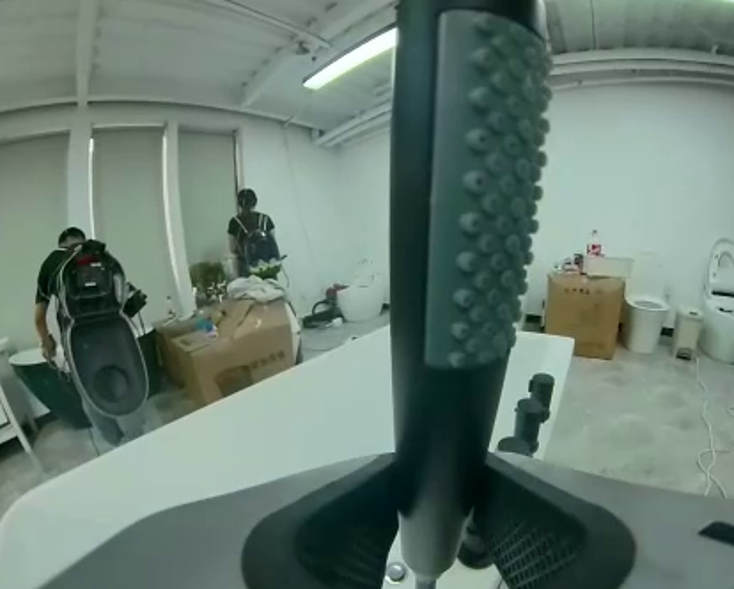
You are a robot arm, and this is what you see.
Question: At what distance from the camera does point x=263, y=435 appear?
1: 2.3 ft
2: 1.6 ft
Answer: 1

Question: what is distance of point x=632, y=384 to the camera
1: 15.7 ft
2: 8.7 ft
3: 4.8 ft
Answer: 3

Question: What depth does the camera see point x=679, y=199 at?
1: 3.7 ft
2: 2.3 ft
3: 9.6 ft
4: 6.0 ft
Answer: 4

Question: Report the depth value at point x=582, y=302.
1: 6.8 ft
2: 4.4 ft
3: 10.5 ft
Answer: 1

